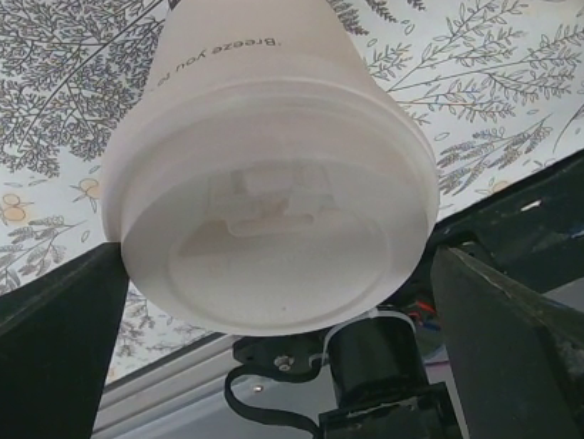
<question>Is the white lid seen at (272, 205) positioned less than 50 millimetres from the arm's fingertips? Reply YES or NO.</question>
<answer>YES.</answer>
